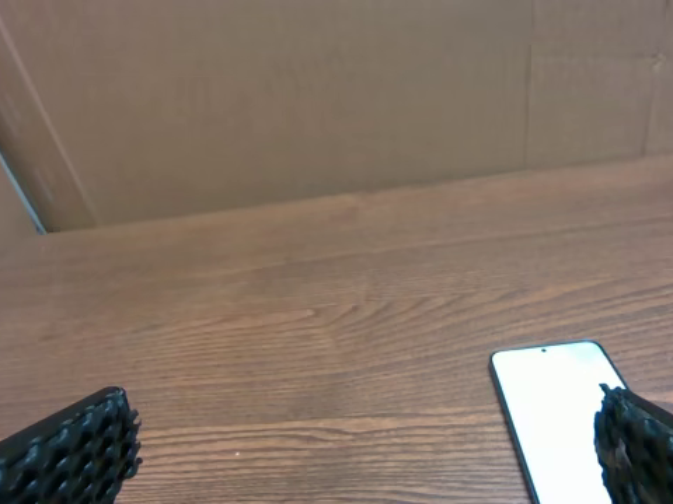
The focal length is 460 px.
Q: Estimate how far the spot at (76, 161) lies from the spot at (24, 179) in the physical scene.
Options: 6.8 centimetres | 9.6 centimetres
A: 9.6 centimetres
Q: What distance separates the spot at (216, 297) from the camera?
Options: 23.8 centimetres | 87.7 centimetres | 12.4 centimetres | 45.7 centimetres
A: 45.7 centimetres
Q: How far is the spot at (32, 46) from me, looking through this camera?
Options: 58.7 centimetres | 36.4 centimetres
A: 58.7 centimetres
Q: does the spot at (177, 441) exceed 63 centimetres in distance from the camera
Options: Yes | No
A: No
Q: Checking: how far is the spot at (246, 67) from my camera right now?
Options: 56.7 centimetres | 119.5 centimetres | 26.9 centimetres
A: 56.7 centimetres
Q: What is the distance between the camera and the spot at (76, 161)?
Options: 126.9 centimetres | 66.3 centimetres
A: 66.3 centimetres
